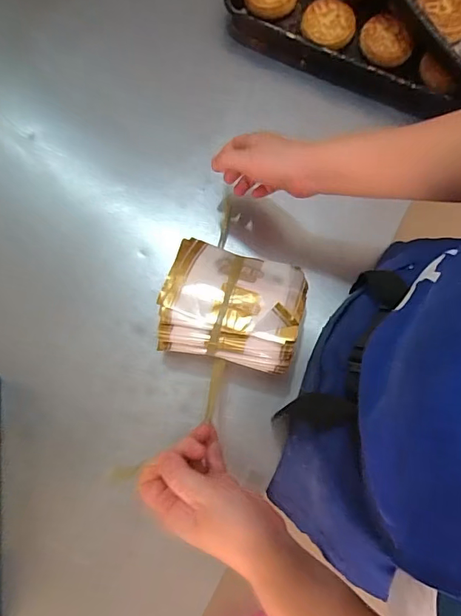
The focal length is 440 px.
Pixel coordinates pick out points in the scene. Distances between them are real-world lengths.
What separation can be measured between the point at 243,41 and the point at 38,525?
713 mm

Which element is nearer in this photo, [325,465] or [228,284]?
[325,465]

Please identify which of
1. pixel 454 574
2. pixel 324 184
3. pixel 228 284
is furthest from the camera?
pixel 228 284

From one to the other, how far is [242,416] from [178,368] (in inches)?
3.90

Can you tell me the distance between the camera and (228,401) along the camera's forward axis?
54.3 cm

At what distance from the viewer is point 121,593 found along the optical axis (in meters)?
0.54

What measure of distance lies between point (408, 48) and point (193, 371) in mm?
540

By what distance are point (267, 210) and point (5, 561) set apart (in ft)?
1.80

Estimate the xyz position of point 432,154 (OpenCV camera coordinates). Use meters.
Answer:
(0.176, -0.134, 0.386)

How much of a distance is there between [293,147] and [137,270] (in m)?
0.26

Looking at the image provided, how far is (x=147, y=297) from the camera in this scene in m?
0.58

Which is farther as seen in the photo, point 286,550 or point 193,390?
point 193,390

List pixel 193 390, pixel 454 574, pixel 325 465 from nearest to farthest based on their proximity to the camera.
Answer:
pixel 454 574, pixel 325 465, pixel 193 390

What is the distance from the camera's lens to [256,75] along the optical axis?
25.68 inches

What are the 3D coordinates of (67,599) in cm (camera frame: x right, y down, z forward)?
(-19.5, 35.0, 53.0)

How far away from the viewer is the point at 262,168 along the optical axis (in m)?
0.46

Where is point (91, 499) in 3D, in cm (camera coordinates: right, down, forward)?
(-17.0, 23.5, 54.3)

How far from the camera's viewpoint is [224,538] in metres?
0.32

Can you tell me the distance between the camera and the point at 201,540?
1.076ft

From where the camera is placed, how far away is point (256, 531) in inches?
12.78

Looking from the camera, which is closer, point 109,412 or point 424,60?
point 109,412

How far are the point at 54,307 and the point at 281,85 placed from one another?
45.3cm

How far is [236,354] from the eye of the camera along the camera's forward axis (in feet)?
1.61
